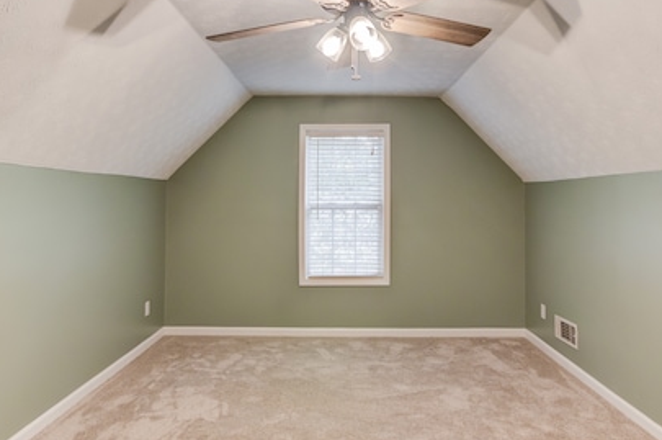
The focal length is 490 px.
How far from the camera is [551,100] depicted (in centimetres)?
316

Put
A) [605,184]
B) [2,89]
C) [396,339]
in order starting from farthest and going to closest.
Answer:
[396,339] → [605,184] → [2,89]

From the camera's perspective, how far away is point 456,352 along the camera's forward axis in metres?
4.44

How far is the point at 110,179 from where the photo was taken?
3844 mm

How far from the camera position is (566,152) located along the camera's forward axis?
3613mm

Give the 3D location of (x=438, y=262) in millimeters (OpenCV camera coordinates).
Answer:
(1085, 416, 4939)

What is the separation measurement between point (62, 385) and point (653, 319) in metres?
3.65

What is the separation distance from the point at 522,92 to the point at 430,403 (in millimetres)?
2222

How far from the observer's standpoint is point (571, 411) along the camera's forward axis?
3208 mm

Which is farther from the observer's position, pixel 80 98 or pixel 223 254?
pixel 223 254

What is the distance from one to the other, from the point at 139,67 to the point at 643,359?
3.47 meters

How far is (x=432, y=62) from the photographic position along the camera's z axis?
364 centimetres

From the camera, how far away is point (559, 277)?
4174 mm

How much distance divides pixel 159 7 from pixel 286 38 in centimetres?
87

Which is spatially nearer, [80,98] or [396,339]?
[80,98]

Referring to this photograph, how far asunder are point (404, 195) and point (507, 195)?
1.04 metres

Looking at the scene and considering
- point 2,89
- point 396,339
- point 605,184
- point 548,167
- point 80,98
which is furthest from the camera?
point 396,339

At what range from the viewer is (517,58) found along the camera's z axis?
304cm

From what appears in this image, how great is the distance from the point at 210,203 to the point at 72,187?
174 centimetres

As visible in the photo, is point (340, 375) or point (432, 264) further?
point (432, 264)

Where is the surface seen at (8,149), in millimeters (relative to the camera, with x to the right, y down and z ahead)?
(-1654, -368, 2574)

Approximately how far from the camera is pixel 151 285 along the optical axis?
4.69 m

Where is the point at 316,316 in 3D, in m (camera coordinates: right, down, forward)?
(-0.14, 0.95, 4.99)
